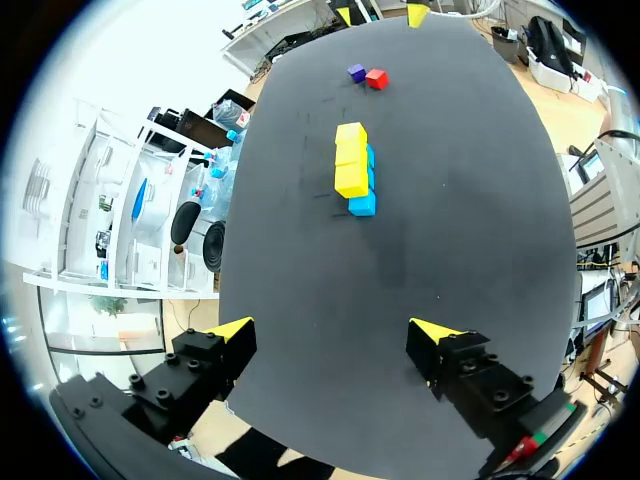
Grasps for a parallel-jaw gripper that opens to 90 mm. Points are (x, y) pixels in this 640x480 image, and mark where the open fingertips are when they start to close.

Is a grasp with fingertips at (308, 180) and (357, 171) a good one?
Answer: No

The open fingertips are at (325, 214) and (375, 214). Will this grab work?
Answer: No

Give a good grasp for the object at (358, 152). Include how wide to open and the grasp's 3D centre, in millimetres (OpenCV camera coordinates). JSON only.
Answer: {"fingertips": [[334, 169], [382, 164]], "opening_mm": 65, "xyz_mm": [35, -100, 256]}

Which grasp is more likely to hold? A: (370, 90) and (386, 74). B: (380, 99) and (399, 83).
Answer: A

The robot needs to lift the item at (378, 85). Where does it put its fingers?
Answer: [[372, 90], [390, 76]]

